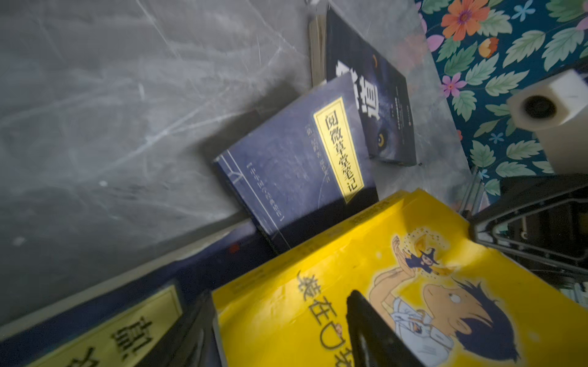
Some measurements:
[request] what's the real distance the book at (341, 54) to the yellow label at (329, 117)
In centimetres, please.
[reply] around 11.9 cm
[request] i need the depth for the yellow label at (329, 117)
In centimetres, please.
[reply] around 17.5 cm
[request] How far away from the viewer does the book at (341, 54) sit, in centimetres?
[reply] around 24.4 cm
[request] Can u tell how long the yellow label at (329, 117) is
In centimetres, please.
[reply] around 8.6 cm
